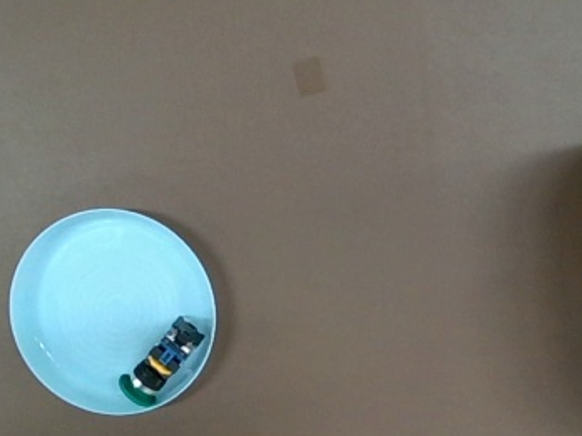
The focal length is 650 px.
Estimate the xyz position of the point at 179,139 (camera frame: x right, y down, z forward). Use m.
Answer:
(-0.096, -0.067, 0.577)

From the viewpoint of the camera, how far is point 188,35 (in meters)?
0.572

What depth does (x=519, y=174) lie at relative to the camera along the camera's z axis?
54.9 centimetres

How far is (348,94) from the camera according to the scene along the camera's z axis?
0.560 metres

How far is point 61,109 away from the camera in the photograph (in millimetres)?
586

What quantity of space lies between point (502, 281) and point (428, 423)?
0.144m

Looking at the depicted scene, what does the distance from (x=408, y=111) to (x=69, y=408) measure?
410mm

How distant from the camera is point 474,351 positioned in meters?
0.559

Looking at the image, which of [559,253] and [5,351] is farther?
[5,351]

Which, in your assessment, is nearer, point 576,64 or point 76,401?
point 576,64

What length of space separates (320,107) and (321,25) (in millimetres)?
67

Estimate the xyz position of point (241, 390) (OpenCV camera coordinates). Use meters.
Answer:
(-0.045, 0.157, 0.581)

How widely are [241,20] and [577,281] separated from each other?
364 mm

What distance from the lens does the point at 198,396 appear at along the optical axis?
585mm

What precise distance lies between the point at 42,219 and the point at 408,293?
33.4 cm

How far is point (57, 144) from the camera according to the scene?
23.14 inches

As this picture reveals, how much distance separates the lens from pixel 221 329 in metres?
0.581

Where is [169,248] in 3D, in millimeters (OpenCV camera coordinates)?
(-106, 27, 577)

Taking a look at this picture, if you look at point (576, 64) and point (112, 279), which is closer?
point (576, 64)

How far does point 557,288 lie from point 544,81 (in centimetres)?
17.6

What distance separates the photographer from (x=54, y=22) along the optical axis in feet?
1.912
